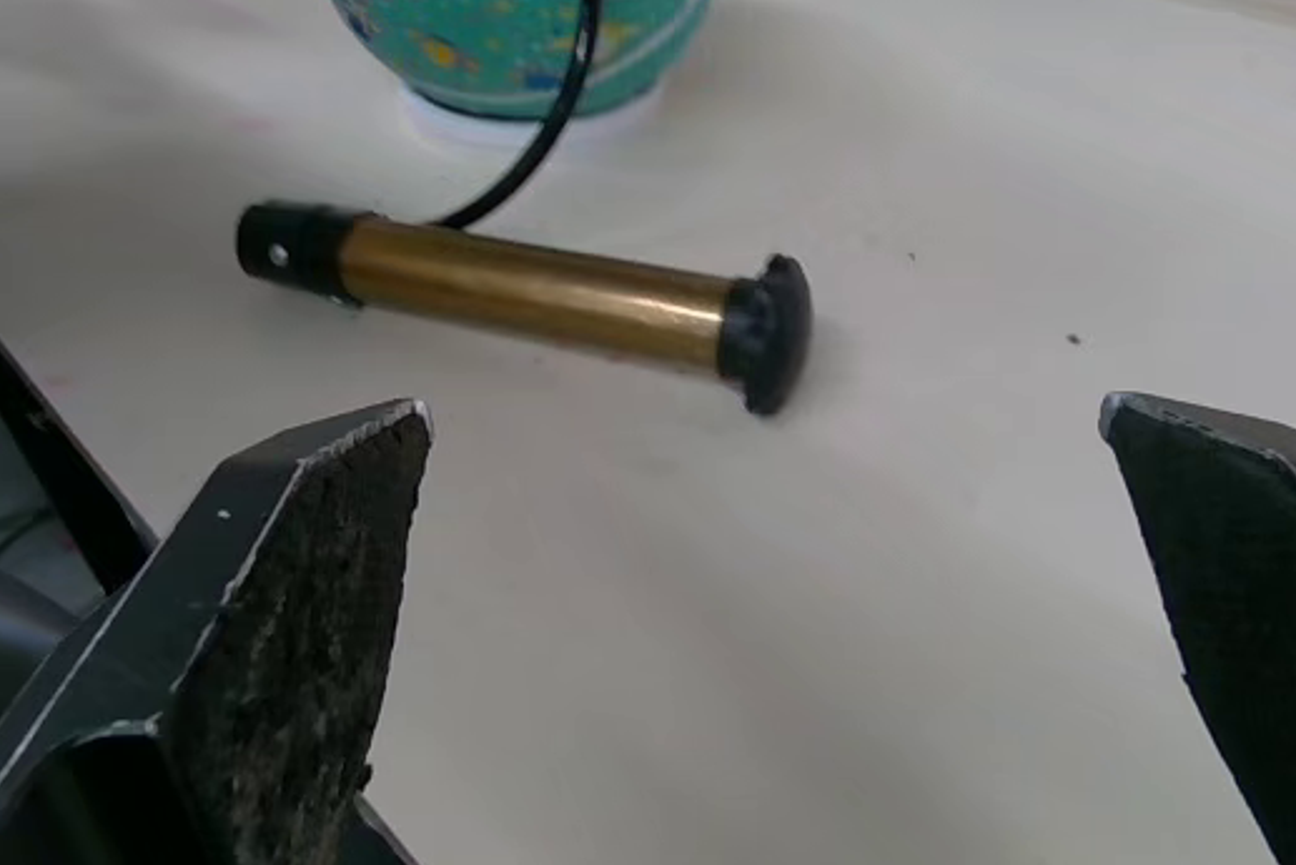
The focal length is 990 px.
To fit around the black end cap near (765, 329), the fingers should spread 0.025 m.
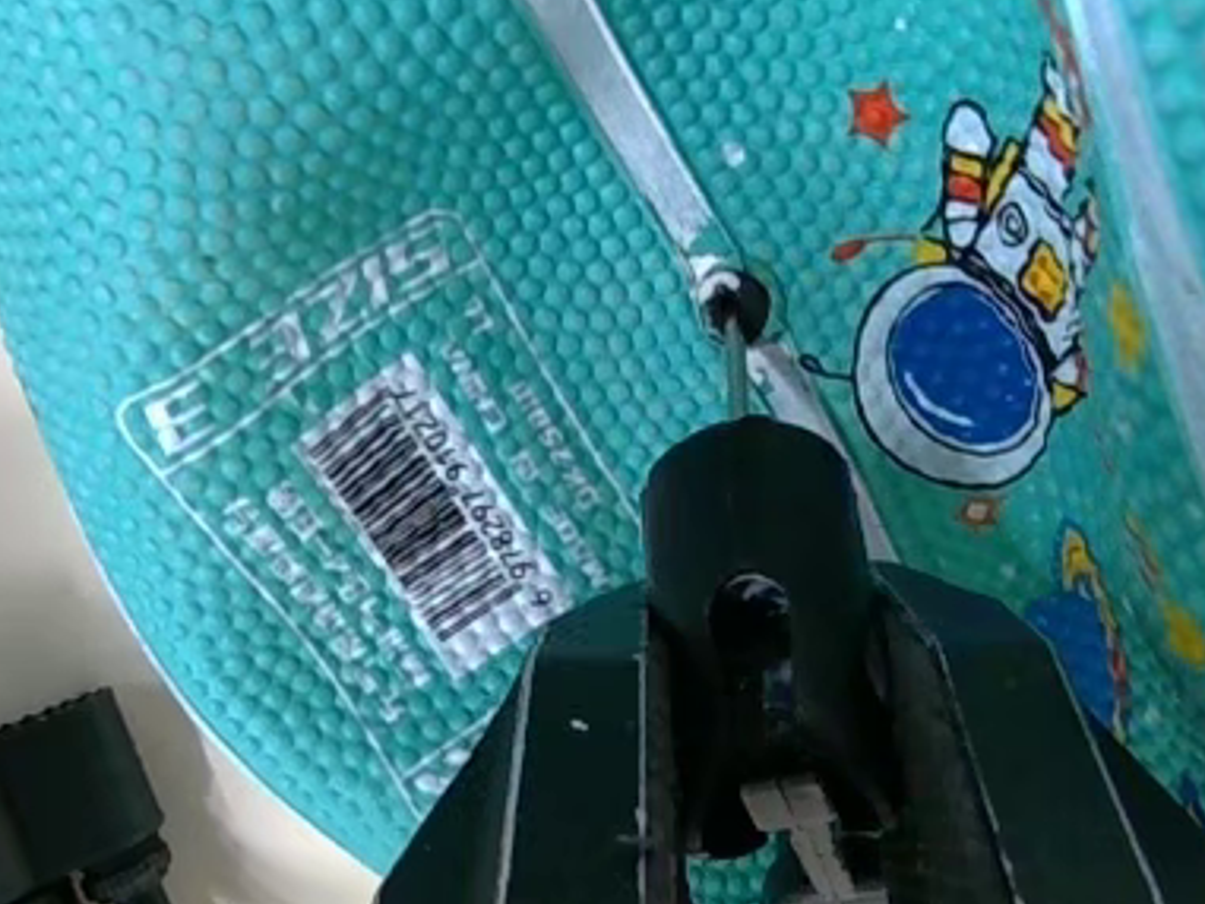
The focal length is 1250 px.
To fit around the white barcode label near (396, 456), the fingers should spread 0.013 m.
